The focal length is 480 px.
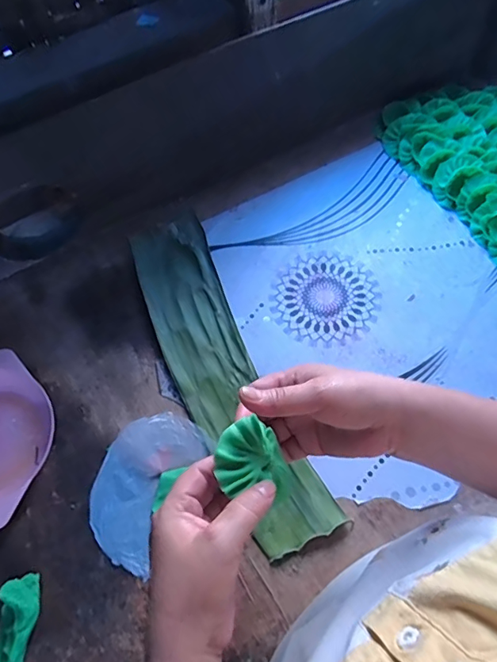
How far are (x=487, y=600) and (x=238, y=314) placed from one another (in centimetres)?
40.1

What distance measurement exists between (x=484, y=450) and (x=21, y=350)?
0.50m

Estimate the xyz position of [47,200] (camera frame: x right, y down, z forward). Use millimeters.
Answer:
(-255, -165, 613)

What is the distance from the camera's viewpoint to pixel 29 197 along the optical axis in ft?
2.00

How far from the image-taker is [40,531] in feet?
1.63

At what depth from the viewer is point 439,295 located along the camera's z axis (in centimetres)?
58.6

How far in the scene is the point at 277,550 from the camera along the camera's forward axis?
1.559 ft

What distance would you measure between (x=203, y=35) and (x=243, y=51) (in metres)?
0.05

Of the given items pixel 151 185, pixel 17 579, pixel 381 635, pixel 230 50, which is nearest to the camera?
pixel 381 635

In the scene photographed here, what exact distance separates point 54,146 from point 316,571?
0.55 m

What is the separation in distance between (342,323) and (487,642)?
38.3cm

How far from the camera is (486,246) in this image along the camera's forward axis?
607 millimetres

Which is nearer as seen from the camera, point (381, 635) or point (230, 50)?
point (381, 635)

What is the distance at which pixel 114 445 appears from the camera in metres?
0.51

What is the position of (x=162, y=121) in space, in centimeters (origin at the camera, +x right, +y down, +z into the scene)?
(-10.6, -25.9, 59.6)

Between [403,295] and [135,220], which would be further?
[135,220]

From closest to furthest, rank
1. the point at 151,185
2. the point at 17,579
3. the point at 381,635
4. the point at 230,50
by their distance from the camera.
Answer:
the point at 381,635 → the point at 17,579 → the point at 230,50 → the point at 151,185

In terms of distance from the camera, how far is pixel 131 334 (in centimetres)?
58.4

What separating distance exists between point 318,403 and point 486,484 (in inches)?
5.20

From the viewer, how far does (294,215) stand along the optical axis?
0.65 metres

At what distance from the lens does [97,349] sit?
579 millimetres

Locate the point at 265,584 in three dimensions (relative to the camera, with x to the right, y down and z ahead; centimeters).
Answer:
(1.7, 24.4, 46.6)

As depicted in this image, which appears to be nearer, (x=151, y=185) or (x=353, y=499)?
(x=353, y=499)
